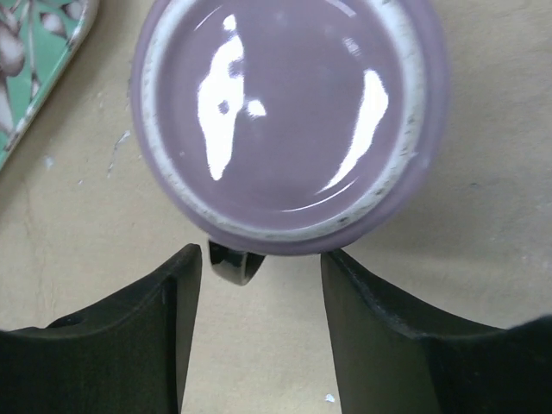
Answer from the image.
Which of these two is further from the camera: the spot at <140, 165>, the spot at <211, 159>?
the spot at <140, 165>

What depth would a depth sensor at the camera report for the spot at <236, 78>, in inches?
3.6 in

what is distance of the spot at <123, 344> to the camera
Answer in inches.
2.6 in

